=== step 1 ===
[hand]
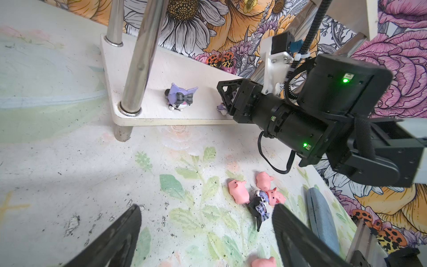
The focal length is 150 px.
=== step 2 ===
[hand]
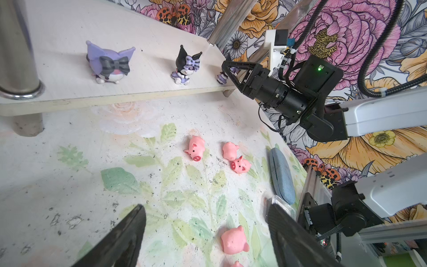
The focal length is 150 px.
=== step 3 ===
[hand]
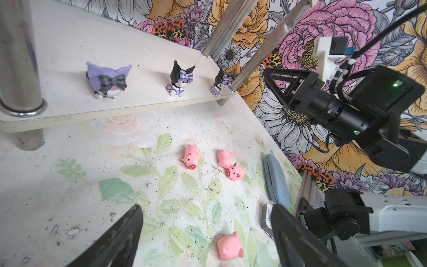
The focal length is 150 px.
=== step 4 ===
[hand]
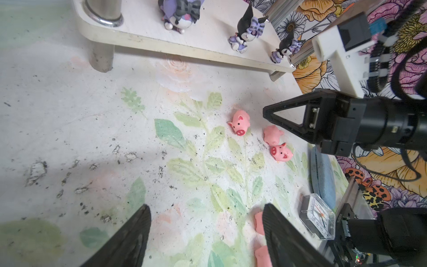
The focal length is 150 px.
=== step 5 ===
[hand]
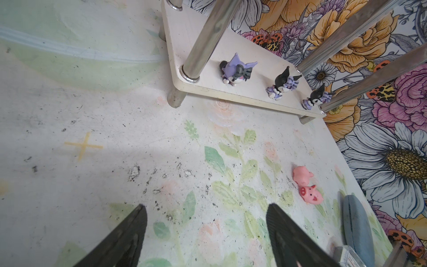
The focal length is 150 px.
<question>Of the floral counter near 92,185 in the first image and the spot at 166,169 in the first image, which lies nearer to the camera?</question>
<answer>floral counter near 92,185 in the first image</answer>
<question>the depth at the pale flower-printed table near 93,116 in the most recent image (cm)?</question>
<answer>18.4</answer>
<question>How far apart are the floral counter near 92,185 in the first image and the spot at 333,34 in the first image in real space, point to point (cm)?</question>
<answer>94.0</answer>
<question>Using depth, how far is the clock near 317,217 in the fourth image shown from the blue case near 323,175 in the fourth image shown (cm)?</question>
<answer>10.4</answer>
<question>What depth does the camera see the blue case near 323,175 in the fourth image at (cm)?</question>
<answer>35.6</answer>
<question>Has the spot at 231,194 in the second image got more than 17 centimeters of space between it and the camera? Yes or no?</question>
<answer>Yes.</answer>
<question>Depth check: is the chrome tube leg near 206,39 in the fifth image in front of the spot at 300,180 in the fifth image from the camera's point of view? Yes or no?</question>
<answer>Yes.</answer>
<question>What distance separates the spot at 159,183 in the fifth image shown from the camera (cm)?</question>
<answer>18.9</answer>
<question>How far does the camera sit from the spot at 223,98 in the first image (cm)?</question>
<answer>31.0</answer>
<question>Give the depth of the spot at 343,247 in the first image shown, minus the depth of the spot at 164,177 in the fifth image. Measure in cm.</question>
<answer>20.4</answer>
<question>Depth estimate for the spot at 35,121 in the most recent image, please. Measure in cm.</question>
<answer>15.3</answer>
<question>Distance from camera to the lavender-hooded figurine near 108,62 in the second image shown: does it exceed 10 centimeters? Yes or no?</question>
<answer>Yes.</answer>
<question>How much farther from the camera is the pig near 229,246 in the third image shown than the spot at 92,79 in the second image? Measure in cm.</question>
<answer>5.4</answer>
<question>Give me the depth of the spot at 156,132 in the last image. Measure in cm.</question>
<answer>21.8</answer>
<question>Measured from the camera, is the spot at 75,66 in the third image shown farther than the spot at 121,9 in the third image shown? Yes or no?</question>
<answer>No.</answer>
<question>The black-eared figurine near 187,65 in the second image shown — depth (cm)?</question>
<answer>24.9</answer>
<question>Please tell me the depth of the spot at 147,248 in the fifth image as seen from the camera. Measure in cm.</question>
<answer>15.6</answer>
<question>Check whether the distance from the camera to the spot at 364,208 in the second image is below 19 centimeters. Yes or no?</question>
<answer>No.</answer>
